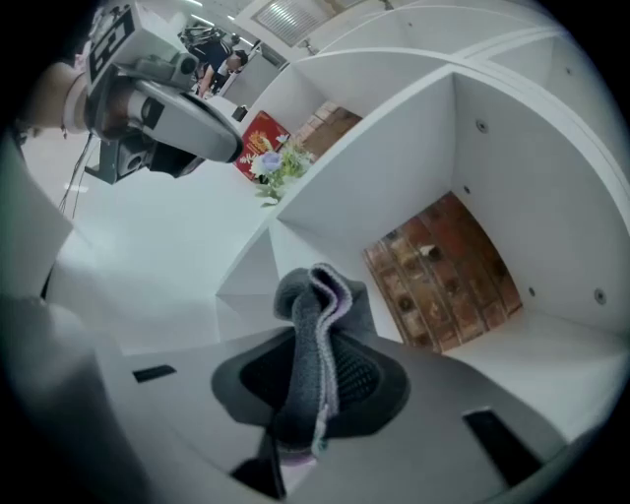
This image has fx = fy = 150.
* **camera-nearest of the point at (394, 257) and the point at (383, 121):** The point at (383, 121)
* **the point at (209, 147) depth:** 0.077 meters
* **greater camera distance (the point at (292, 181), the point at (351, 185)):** The point at (292, 181)
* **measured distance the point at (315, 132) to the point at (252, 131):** 0.308 meters
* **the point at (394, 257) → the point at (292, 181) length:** 0.299 meters
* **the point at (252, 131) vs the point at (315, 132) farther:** The point at (315, 132)
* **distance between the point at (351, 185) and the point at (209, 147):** 0.134 meters
